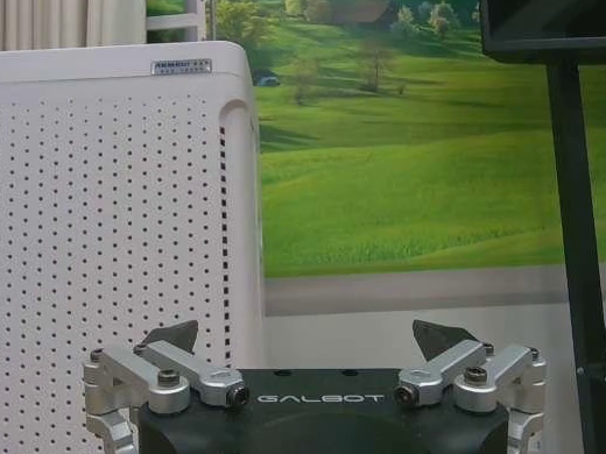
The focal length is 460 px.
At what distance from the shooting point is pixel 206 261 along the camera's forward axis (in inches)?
19.70

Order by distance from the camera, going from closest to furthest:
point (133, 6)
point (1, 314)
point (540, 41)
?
point (1, 314) → point (540, 41) → point (133, 6)

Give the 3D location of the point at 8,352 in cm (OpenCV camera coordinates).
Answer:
(-32.2, 13.7, 48.5)

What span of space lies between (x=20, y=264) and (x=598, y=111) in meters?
1.185

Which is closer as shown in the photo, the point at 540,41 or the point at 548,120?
the point at 540,41

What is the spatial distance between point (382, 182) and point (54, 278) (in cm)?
73.8

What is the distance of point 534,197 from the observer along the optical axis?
3.447ft

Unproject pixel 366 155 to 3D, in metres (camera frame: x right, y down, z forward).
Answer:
(0.145, -0.164, 1.056)

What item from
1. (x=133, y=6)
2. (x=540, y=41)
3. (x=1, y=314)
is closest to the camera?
(x=1, y=314)

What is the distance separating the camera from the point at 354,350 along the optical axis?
3.345ft

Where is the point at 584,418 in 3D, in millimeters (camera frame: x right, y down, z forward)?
(535, 365, 889)

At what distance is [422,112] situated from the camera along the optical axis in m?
1.067

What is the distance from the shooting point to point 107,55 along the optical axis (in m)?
0.520

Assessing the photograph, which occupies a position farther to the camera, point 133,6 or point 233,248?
point 133,6

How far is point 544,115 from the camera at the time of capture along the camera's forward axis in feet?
3.502

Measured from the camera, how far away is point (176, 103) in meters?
0.517

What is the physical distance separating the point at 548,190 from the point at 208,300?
873 mm

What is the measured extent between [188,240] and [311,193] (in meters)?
0.573

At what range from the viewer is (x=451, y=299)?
1030 mm

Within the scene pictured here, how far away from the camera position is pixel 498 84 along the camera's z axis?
3.524 feet

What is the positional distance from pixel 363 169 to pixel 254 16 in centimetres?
45.1

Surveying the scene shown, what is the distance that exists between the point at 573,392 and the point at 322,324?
0.563m

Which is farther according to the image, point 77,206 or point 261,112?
point 261,112
